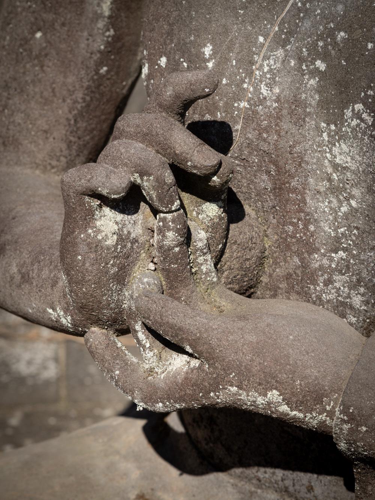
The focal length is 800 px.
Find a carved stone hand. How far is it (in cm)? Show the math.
Location: (132, 213)
Edges: (72, 321), (206, 71)
Size in pixels = √((206 − 72)² + (321 − 71)²) = 284 px
Actual size ≈ 28.0 cm
Depth = focal length × actual size ÷ size in pixels = 800 × 28.0 ÷ 284 = 78.9 cm
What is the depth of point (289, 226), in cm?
88.5
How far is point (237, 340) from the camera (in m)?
0.77
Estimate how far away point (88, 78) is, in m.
1.04
